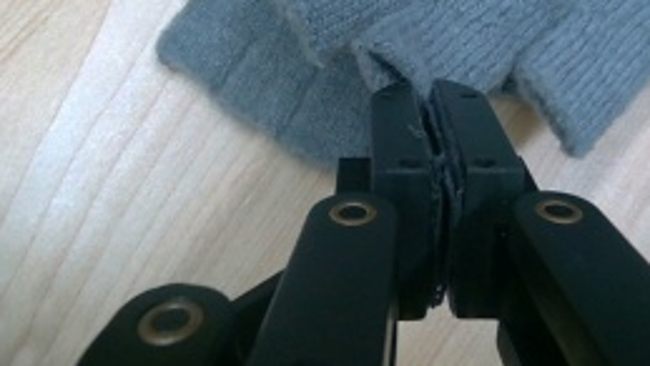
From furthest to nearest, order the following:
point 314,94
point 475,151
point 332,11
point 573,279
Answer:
1. point 314,94
2. point 332,11
3. point 475,151
4. point 573,279

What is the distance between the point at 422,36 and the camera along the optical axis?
131mm

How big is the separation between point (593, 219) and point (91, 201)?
0.137 metres

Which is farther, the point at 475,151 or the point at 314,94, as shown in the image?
the point at 314,94

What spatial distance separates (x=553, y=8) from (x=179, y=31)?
10.7 cm

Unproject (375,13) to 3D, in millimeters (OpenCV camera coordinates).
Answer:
(12, -41, 128)

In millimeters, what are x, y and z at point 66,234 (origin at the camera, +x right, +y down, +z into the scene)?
(-72, 14, 163)

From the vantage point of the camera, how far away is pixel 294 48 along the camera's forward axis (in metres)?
0.156

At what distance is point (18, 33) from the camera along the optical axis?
0.548 ft

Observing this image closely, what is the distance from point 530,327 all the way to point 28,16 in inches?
6.43

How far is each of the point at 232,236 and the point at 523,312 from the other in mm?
98

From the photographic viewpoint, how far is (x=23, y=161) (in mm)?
165

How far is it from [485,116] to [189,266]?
9.9cm

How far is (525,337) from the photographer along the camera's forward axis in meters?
0.077

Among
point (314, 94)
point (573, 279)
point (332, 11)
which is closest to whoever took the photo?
point (573, 279)

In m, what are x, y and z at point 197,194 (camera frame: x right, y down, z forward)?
(-0.036, 0.003, 0.161)

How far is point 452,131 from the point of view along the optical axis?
9.2 centimetres

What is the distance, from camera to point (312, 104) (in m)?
0.154

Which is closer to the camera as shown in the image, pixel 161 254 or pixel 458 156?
pixel 458 156

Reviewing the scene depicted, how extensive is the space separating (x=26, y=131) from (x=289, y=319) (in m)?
0.136

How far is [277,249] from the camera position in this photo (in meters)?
0.158

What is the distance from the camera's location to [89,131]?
6.46 inches

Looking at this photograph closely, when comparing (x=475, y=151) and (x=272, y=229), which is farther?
(x=272, y=229)
